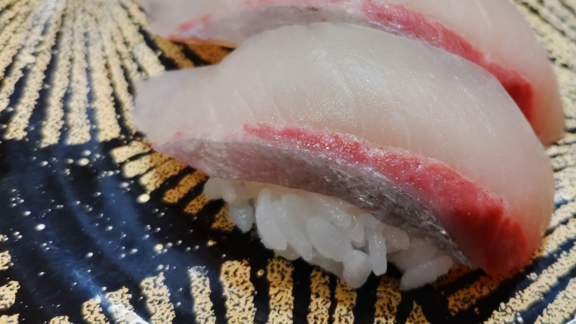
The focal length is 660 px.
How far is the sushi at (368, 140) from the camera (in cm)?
10.8
